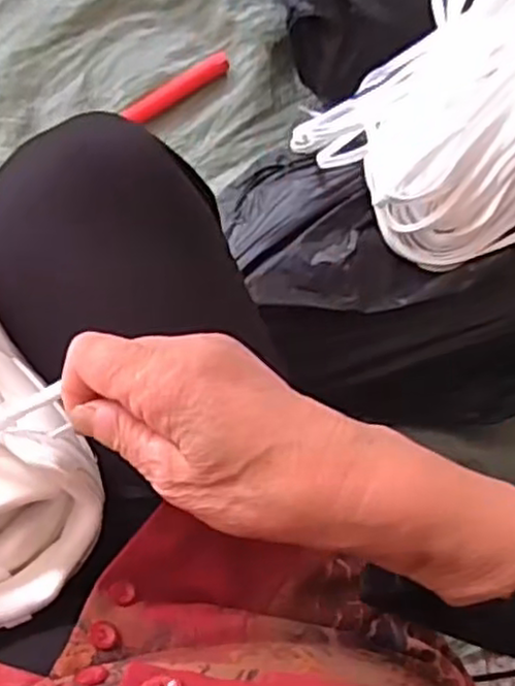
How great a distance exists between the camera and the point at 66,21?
917 mm

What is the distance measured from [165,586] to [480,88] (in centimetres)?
55.3

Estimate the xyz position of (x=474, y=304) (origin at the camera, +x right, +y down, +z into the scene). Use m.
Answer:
(0.195, -0.026, 0.721)

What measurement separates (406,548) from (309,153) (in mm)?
546

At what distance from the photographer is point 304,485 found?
0.861 ft

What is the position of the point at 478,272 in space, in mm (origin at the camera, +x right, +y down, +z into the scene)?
(190, -53, 699)

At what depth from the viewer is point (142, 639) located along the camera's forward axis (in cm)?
30.0

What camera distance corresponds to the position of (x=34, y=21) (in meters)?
0.907

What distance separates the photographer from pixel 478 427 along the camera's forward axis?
85.4 cm

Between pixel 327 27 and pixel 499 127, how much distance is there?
10.86 inches

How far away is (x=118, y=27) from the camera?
0.933 meters

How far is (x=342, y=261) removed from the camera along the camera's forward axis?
67.8 centimetres

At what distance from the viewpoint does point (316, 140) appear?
0.757 metres

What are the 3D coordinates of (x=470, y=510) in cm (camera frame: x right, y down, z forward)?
(7.6, 6.3, 26.8)

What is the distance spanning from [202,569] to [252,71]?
0.735 meters

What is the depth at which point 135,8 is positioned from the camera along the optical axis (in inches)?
36.86
